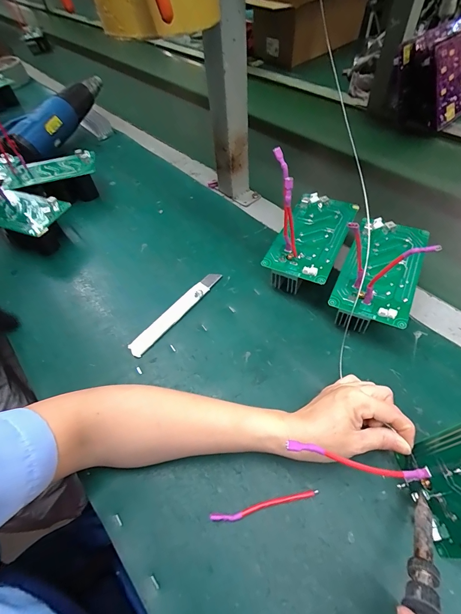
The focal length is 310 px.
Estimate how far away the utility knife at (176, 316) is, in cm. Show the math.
Edge pixels: (131, 355), (217, 274)
Physical span across the view ≈ 15.5 cm
Apparent span = √((217 − 131)² + (355 − 274)²) = 118 px
Depth = focal length × physical span / apparent span = 310 × 15.5 / 118 = 40.7 cm
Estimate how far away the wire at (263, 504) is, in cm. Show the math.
Edge pixels: (211, 520), (317, 494)
Physical span across the view ≈ 9.7 cm
Apparent span = √((317 − 211)² + (520 − 494)²) = 109 px
Depth = focal length × physical span / apparent span = 310 × 9.7 / 109 = 27.6 cm
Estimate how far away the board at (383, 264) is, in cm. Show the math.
Edge pixels: (394, 223), (358, 332)
Physical span across the view ≈ 12.9 cm
Apparent span = √((394 − 358)² + (332 − 223)²) = 115 px
Depth = focal length × physical span / apparent span = 310 × 12.9 / 115 = 34.8 cm
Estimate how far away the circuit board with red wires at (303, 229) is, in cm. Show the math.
Edge pixels: (285, 161), (272, 285)
Physical span across the view ≈ 15.6 cm
Apparent span = √((285 − 272)² + (285 − 161)²) = 125 px
Depth = focal length × physical span / apparent span = 310 × 15.6 / 125 = 38.7 cm
